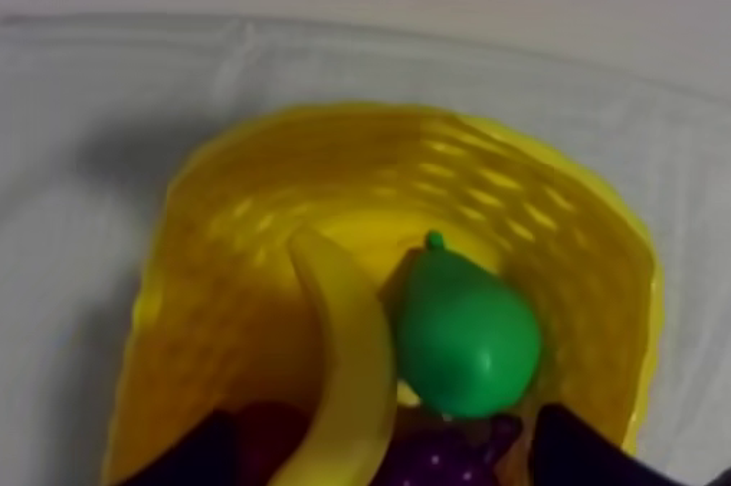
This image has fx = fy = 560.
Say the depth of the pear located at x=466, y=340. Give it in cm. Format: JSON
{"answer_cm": 21.6}

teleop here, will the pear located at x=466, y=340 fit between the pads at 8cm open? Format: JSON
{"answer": true}

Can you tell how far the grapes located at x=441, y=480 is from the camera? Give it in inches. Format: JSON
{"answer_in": 8.2}

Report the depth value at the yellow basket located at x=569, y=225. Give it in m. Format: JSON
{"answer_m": 0.196}

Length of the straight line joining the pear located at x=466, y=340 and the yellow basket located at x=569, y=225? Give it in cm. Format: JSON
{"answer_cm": 6.0}

